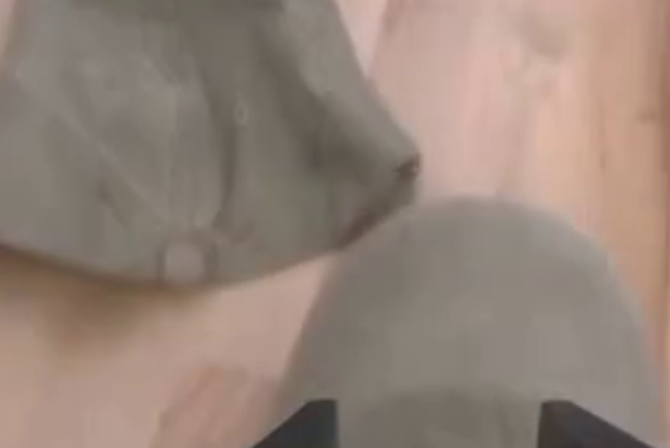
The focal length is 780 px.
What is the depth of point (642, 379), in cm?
28.1
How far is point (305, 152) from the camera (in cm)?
31.1
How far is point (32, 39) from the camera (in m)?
0.27
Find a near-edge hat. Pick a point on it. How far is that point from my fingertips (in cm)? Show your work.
Where the fingertips would meet: pixel (448, 434), depth ≈ 10.9 cm
Near-edge hat: pixel (175, 82), depth ≈ 30.1 cm
Forward = object depth - fingertip depth = 30.1 - 10.9 = 19.2 cm
Right of the fingertips ≈ -8.7 cm
Down from the fingertips ≈ -10.3 cm
Straight-line distance = √(forward² + right² + down²) = √(19.2² + (-8.7)² + (-10.3)²) = 23.5 cm
